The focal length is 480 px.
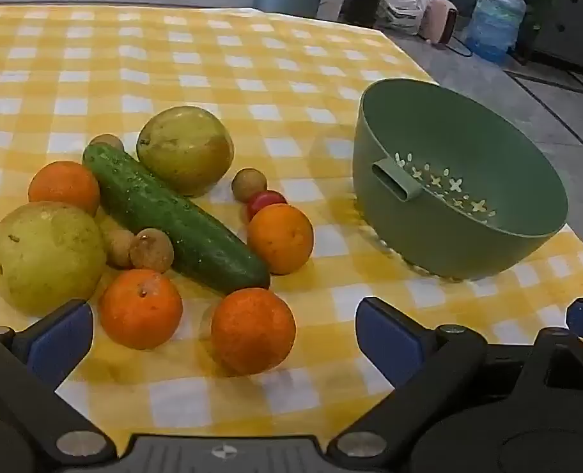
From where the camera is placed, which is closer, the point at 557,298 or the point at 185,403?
the point at 185,403

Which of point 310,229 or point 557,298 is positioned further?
point 557,298

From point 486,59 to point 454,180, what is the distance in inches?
85.78

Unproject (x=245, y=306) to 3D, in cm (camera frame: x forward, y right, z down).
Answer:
(24.5, -2.3, 3.6)

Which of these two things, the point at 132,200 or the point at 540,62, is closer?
the point at 132,200

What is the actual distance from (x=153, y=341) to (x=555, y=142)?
193.6cm

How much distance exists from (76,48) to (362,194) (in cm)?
34.5

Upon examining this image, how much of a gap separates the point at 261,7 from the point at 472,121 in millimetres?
1407

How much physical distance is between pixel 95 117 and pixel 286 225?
0.206 metres

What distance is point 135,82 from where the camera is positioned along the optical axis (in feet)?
1.417

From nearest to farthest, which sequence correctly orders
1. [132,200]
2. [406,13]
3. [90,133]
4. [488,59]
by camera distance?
[132,200]
[90,133]
[406,13]
[488,59]

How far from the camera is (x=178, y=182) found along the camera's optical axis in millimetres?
313

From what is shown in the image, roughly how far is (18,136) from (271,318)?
0.843 feet

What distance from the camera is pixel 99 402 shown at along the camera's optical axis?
0.220m

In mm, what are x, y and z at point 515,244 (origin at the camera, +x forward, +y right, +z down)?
(301, 153, 8)

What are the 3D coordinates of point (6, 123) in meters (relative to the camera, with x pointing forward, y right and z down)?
(0.339, -0.236, -0.092)

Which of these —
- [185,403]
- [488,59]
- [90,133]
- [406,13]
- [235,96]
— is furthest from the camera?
[488,59]

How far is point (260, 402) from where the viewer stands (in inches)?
9.82

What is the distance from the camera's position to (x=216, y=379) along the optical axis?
25.1 centimetres

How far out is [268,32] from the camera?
60.4cm

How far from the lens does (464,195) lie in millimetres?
447

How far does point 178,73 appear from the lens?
1.525 feet

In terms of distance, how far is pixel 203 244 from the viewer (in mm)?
274
